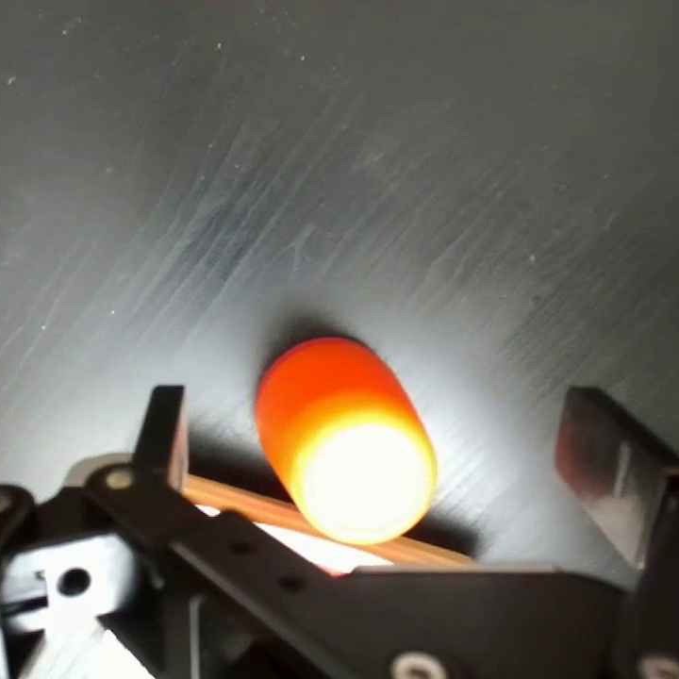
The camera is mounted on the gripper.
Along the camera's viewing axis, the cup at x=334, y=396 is 28.0 cm out.
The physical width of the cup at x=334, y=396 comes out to 6.2 cm.
